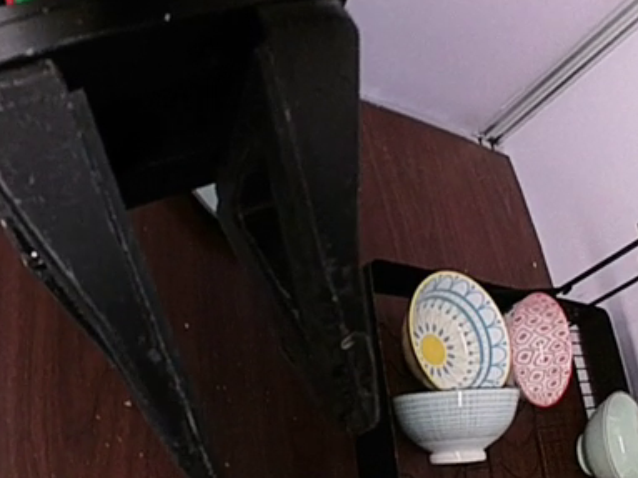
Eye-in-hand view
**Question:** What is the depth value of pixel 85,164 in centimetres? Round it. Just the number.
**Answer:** 8

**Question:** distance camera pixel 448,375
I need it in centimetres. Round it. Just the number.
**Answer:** 51

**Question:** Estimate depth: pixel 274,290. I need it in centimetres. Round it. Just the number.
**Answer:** 13

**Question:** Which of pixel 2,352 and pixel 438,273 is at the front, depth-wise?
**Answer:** pixel 2,352

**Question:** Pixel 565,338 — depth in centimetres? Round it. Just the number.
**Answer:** 58

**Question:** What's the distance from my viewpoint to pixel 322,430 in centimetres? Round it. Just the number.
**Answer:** 45

